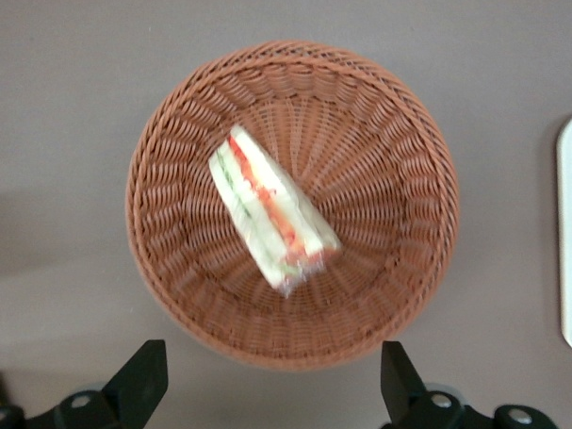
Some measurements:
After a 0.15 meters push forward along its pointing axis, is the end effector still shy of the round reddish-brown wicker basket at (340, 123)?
Yes.
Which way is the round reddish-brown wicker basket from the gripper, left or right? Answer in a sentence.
The round reddish-brown wicker basket lies to the gripper's right.
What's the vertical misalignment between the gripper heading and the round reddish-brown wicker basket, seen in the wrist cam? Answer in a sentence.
In the wrist view, the vertical jog that puts the tool tip in line with the round reddish-brown wicker basket is 0.120 meters up.
